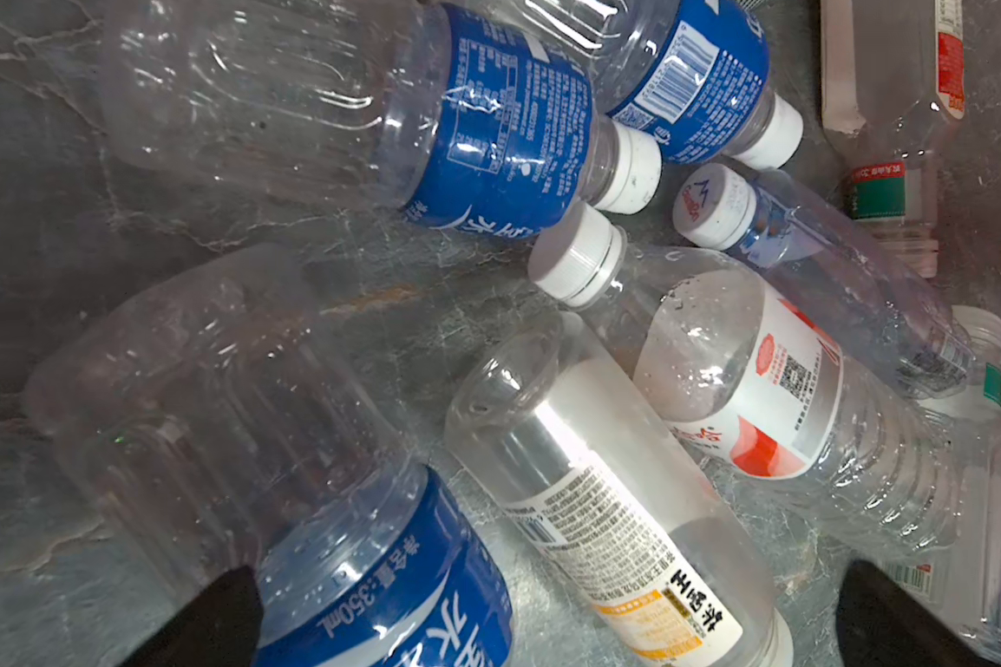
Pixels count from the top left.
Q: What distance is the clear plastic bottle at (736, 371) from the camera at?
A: 20.0 cm.
